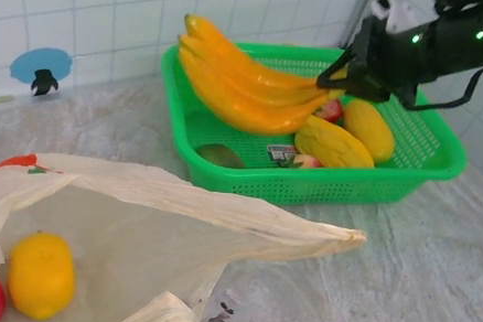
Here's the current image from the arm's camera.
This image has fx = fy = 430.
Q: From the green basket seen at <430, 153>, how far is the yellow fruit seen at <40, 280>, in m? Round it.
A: 0.51 meters
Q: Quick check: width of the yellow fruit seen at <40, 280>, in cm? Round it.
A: 6 centimeters
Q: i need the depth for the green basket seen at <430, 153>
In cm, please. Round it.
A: 58 centimeters
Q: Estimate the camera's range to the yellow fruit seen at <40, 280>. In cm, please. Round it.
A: 39 centimeters
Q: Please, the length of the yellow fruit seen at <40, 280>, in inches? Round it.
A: 3 inches
